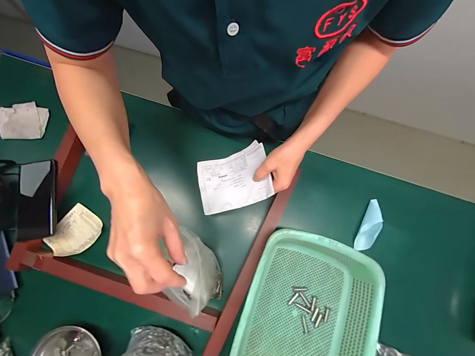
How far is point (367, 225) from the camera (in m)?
0.450
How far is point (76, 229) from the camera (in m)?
0.460
